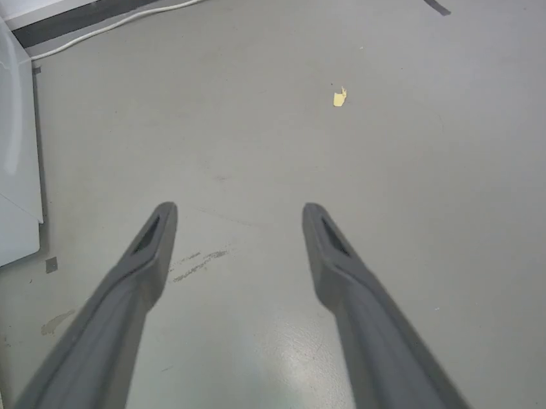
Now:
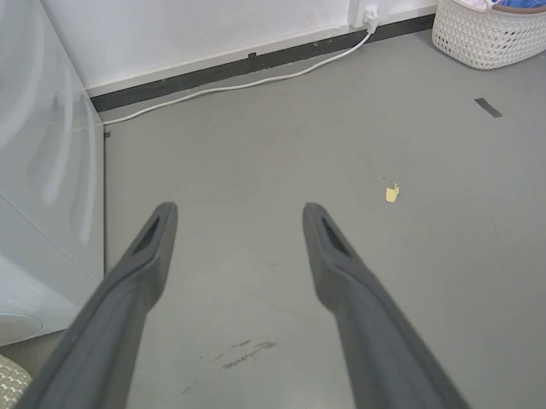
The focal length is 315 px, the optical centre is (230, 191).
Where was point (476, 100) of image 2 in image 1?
[425, 0]
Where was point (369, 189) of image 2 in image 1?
[316, 96]
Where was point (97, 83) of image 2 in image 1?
[18, 12]
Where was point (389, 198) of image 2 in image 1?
[337, 102]
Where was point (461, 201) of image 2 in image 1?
[409, 100]
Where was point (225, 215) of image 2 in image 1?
[170, 138]
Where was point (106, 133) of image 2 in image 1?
[36, 69]
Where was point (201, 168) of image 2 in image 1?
[142, 94]
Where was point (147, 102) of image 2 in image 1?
[79, 32]
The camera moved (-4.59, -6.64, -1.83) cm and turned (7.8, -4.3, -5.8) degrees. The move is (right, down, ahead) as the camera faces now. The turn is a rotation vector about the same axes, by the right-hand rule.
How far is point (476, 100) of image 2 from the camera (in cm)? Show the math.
Match in image 1: (425, 0)
Lens distortion: too large to triangulate
Depth ≈ 68.0 cm
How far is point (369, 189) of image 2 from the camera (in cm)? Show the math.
Match in image 1: (316, 96)
Lens distortion: small
Without the rotation = (316, 96) rotated by (-7.8, 4.3, 5.8) degrees = (346, 150)
Disparity in y = 150 − 189 = -39 px
Pixels from centre = 150 − 191 = -41 px
Depth = (focal length × move down − pixels from centre × move ahead) / disparity = (315 × (-6.64) − (-41) × (-1.83)) / (-39) = (-2091.6 − 75.03) / (-39) = -2166.63 / (-39) = 55.6 cm
